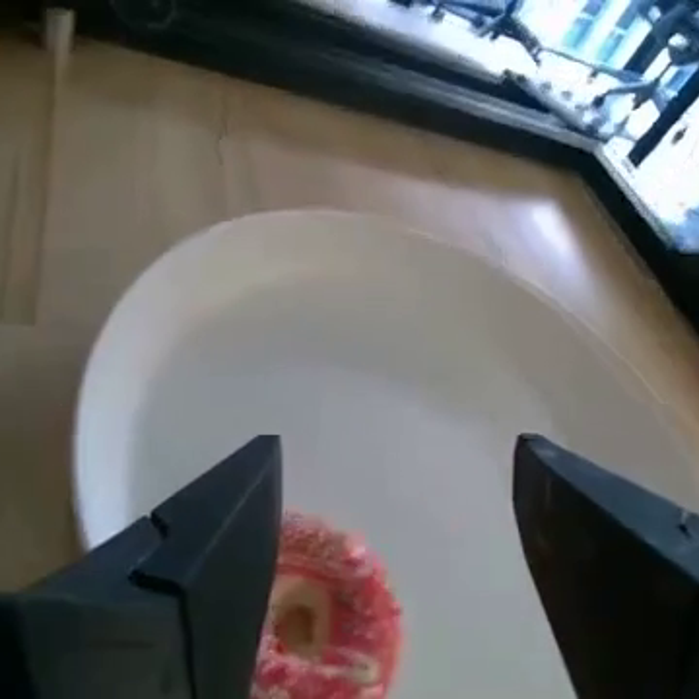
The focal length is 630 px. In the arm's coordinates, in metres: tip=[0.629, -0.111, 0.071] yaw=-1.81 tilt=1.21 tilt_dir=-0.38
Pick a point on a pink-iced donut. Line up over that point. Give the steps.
Pink-iced donut: pixel (319, 612)
Where the gripper would land: (311, 587)
Error right in the picture ≈ 0.003 m
Error up in the picture ≈ -0.003 m
Picture right, in the arm's axes = (cos(yaw), sin(yaw)) = (cos(-1.81), sin(-1.81)) = (-0.237, -0.972)
Picture up, in the arm's axes = (-sin(yaw), cos(yaw)) = (0.972, -0.237)
Move = error right × picture right + error up × picture up = 0.003 × (-0.237, -0.972) + (-0.003) × (0.972, -0.237) = (-0.004, -0.002) m
Goal = tip + move = (0.629, -0.111) + (-0.004, -0.002) = (0.625, -0.113) m
Length of the move = √((-0.004)² + (-0.002)²) = 0.004 m
Lined up before the move (within 0.02 m)? 0.004 < 0.02, so yes
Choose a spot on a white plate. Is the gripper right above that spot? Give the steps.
White plate: pixel (354, 369)
Where the gripper would land: (311, 587)
Error right in the picture ≈ 0.015 m
Error up in the picture ≈ 0.083 m
Picture right, in the arm's axes = (cos(yaw), sin(yaw)) = (cos(-1.81), sin(-1.81)) = (-0.237, -0.972)
Picture up, in the arm's axes = (-sin(yaw), cos(yaw)) = (0.972, -0.237)
Move = error right × picture right + error up × picture up = 0.015 × (-0.237, -0.972) + 0.083 × (0.972, -0.237) = (0.077, -0.034) m
Goal = tip + move = (0.629, -0.111) + (0.077, -0.034) = (0.706, -0.145) m
Length of the move = √(0.077² + (-0.034)²) = 0.084 m
Lined up (within 0.02 m)? 0.084 ≥ 0.02, so no
